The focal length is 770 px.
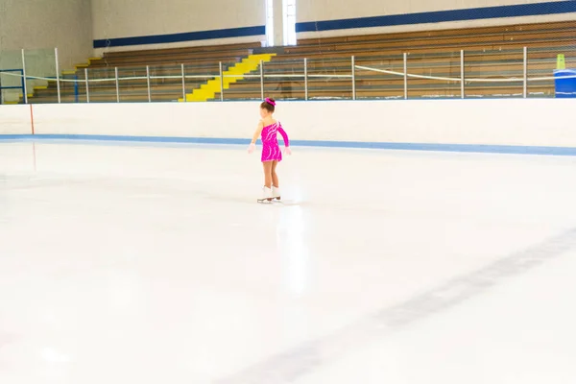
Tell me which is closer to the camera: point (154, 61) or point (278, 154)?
point (278, 154)

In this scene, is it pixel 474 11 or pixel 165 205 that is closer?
pixel 165 205

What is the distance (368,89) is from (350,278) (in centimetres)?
839

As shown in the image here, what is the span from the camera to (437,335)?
2883mm

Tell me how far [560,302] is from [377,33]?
14887mm

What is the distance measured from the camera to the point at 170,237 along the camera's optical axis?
502 centimetres

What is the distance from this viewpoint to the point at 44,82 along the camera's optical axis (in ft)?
53.1

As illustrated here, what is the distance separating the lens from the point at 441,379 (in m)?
2.45

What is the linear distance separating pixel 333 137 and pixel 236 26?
873 centimetres

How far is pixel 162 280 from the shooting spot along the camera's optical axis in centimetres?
385

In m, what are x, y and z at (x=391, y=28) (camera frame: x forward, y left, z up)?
(17.42, -2.33, 3.70)

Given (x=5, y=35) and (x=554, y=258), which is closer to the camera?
(x=554, y=258)

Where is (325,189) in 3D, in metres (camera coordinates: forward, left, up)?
(7.32, -0.36, 0.02)

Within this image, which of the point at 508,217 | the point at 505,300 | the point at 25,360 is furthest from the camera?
the point at 508,217

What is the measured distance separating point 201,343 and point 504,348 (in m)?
1.09

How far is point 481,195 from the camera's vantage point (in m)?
6.61

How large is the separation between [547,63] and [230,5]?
1176 cm

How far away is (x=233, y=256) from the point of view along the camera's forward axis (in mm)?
4391

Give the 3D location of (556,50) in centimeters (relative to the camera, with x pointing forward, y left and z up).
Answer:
(1032, -359, 189)

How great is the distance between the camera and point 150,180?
8.38 meters

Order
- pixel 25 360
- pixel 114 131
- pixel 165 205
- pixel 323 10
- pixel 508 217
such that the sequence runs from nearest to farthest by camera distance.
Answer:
pixel 25 360
pixel 508 217
pixel 165 205
pixel 114 131
pixel 323 10

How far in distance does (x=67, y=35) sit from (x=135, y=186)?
16.1 metres

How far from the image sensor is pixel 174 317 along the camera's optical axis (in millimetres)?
3213
